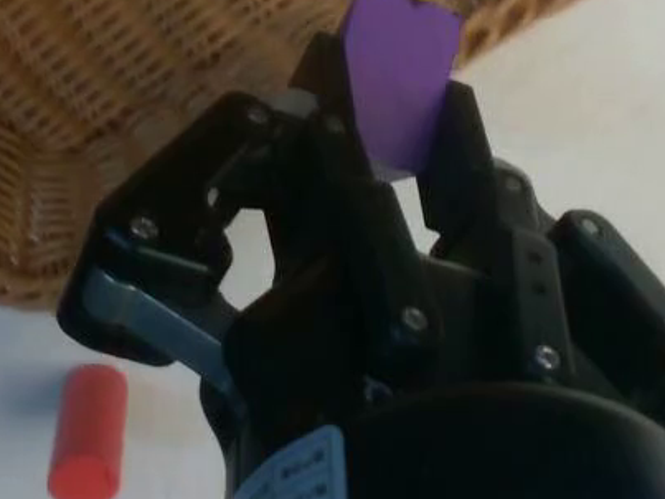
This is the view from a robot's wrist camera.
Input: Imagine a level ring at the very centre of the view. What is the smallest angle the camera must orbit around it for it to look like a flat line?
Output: 59°
